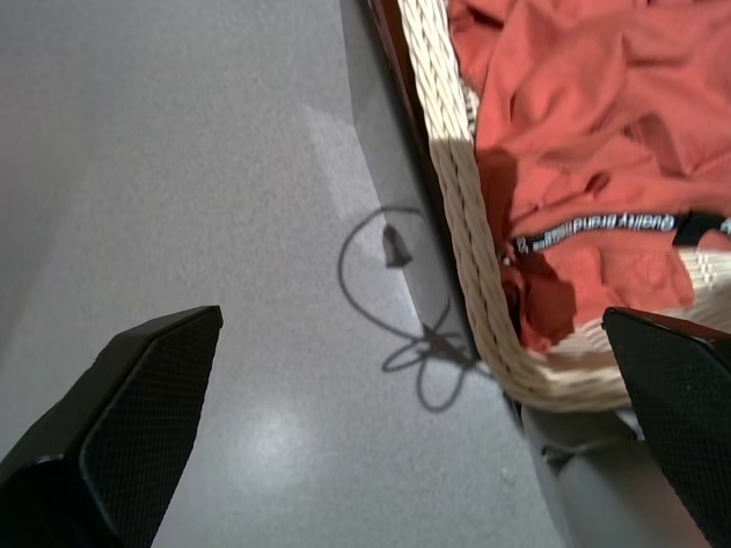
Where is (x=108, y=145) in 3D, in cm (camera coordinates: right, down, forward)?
(-38.7, -19.4, 67.6)

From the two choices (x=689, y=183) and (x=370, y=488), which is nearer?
(x=689, y=183)

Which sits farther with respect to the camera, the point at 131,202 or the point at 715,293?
the point at 131,202

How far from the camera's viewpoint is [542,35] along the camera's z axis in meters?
0.216

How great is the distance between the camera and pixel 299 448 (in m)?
0.644

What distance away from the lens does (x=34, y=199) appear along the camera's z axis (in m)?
0.707

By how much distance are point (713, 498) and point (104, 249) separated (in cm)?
76.9

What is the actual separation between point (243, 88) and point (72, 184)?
314 mm

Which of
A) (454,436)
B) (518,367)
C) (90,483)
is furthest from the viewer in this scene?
(454,436)

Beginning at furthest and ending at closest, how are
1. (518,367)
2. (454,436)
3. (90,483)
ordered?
(454,436) > (518,367) > (90,483)

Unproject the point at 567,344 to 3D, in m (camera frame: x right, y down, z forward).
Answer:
(0.092, 0.032, 0.208)

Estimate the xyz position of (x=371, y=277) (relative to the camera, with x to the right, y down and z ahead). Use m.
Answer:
(0.008, 0.005, 0.615)

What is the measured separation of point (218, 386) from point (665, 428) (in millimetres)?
653

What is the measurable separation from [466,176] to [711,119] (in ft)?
0.386

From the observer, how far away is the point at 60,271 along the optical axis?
27.80 inches

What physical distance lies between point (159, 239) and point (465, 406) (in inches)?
19.56

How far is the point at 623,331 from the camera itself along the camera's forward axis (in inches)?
3.98

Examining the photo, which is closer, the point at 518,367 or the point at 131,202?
the point at 518,367

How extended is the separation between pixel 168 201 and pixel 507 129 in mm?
571

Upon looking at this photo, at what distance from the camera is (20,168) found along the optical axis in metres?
0.709

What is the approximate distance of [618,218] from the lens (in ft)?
0.700

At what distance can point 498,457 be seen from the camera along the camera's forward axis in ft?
1.939

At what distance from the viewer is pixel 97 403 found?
2.71 inches
